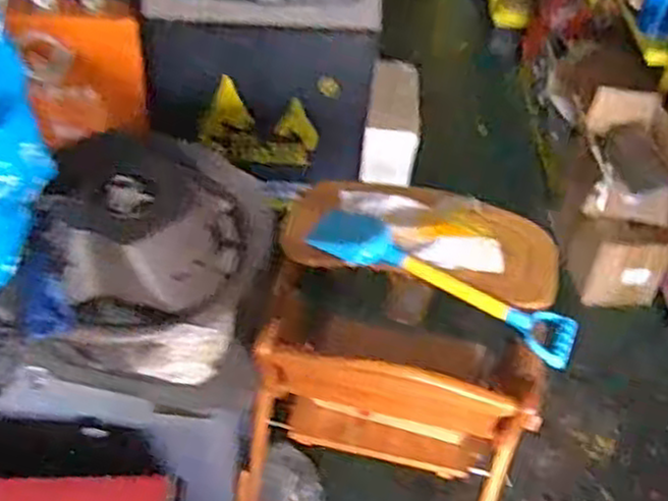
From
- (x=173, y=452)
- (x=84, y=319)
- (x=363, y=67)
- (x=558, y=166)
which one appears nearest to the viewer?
(x=84, y=319)

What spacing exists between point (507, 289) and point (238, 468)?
0.58 meters

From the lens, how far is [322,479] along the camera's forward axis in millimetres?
1876

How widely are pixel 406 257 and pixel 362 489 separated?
75.1 centimetres

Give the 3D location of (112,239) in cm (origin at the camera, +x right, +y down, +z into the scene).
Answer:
(-29.3, -1.4, 102.1)

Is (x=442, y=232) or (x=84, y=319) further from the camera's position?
(x=442, y=232)

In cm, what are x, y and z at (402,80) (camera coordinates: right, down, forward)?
(21.2, -52.5, 250.3)

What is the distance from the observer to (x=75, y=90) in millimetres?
1950

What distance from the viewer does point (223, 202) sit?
1.20 meters

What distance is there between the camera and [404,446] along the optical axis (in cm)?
136.4

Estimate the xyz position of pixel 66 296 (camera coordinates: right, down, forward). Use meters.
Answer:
(-0.357, 0.062, 1.020)

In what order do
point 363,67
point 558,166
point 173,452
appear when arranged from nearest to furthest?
point 173,452, point 363,67, point 558,166

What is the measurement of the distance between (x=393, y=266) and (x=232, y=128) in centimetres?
79.6

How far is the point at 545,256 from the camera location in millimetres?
1414

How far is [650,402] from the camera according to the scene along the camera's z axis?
2348 mm

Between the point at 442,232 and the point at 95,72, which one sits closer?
the point at 442,232

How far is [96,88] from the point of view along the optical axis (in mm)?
1952

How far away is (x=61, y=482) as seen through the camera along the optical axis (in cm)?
116.5

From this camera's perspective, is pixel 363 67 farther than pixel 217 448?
Yes

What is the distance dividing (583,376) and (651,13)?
1.10m

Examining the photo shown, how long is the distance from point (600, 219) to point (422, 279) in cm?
107.4

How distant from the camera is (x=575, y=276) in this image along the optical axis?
2.42 meters

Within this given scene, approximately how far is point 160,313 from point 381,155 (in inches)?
59.18
